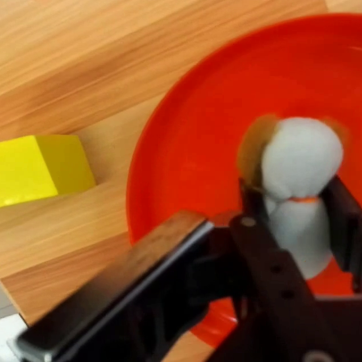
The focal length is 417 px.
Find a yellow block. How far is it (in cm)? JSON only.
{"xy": [8, 174], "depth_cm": 18.0}
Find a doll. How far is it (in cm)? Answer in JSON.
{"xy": [302, 158], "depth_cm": 15.5}
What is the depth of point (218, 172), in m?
0.211
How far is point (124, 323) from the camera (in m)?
0.093
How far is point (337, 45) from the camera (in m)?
0.183
